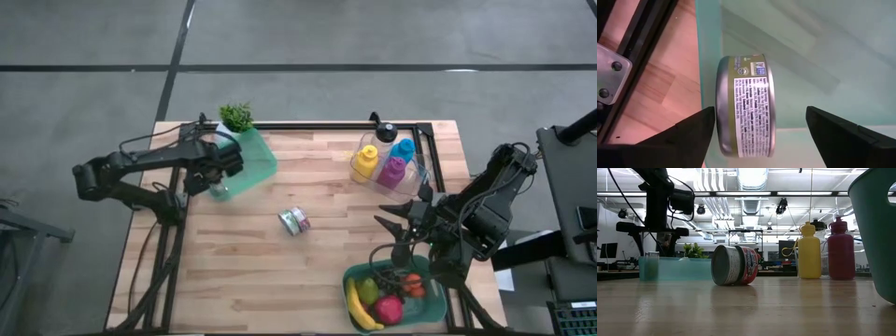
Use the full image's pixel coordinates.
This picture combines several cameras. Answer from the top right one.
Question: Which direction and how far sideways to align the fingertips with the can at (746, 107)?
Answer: 1.1 centimeters left

